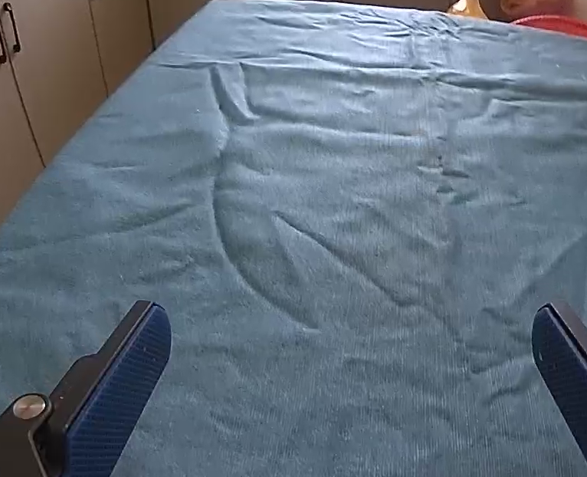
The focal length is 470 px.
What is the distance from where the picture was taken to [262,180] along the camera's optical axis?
322 mm

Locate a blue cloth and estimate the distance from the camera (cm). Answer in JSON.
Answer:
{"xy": [326, 201], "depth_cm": 30.7}

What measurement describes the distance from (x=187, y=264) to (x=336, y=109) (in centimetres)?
19.6

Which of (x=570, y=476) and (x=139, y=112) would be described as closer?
(x=570, y=476)

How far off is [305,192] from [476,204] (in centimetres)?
11.7

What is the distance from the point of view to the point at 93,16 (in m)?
1.22

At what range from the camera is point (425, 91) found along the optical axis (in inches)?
16.08

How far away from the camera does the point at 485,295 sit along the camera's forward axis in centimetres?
24.9

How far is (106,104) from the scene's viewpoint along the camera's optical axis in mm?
400

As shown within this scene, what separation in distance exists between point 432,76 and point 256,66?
0.17 m

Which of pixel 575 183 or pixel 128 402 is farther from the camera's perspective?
pixel 575 183

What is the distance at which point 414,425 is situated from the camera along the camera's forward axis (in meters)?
0.20

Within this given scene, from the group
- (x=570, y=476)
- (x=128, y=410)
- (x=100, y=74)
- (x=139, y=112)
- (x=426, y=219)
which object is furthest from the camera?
(x=100, y=74)

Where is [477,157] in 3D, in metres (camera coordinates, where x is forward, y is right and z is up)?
(0.338, 0.141, 0.060)

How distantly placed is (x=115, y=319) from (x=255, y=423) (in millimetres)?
96

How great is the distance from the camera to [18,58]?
94.9cm

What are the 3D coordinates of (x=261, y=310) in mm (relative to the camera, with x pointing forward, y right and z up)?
(249, -17, -38)

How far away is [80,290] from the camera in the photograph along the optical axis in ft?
0.83
